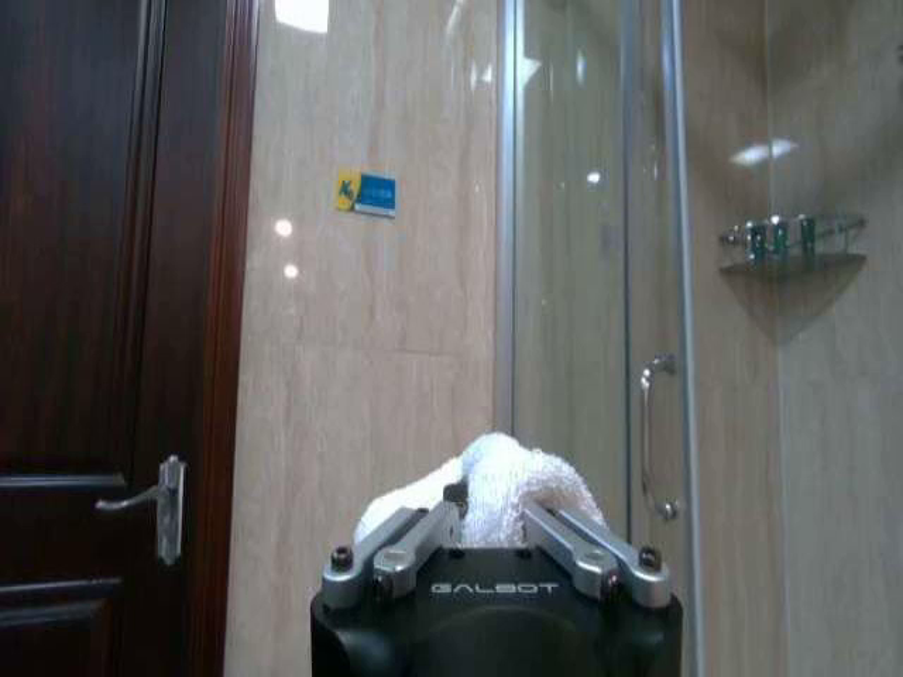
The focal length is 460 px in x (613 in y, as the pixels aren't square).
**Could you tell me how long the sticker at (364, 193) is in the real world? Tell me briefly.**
Maybe 4.5 inches.

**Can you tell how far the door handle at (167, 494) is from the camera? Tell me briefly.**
It's 33.6 inches away.

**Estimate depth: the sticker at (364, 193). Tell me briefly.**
The sticker at (364, 193) sits about 36.4 inches away.

